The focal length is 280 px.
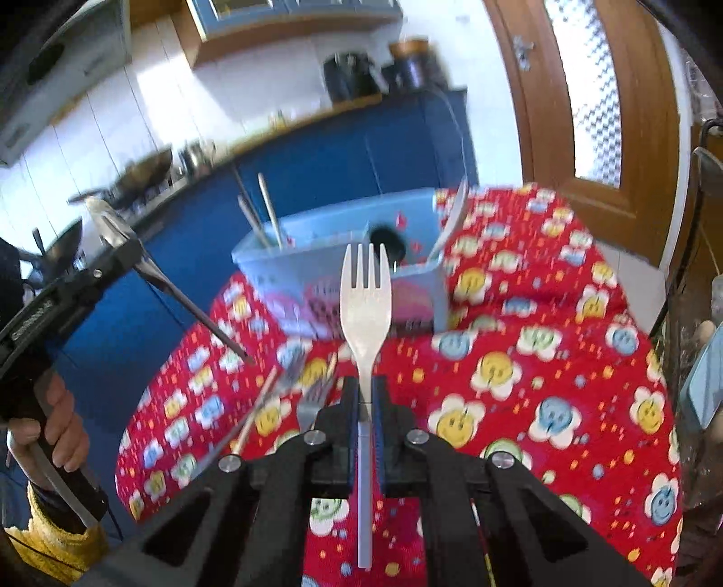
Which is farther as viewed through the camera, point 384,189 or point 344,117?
point 384,189

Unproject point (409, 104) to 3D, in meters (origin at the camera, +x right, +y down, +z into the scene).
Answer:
(0.194, -0.871, 0.901)

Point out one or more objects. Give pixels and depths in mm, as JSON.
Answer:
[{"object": "worktop", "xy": [520, 361], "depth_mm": 190}, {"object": "white plastic fork", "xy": [365, 294], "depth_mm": 137}]

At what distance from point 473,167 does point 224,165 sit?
1.31 metres

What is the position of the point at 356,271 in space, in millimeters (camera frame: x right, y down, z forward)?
(-3, -22, 146)

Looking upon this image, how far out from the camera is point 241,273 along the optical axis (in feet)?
1.51

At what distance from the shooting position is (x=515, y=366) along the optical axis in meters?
0.19

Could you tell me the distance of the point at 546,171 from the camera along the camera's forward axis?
1.04 m

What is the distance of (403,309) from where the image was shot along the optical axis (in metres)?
0.23

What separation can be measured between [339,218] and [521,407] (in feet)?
0.73

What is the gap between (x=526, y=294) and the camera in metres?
0.24

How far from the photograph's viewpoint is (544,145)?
948 mm

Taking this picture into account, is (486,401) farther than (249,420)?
No

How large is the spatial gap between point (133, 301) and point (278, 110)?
1.07m

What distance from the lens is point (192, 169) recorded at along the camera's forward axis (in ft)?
2.78

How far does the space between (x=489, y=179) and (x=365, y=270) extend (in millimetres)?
1593

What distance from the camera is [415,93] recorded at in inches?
35.11

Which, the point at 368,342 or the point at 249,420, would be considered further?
the point at 249,420
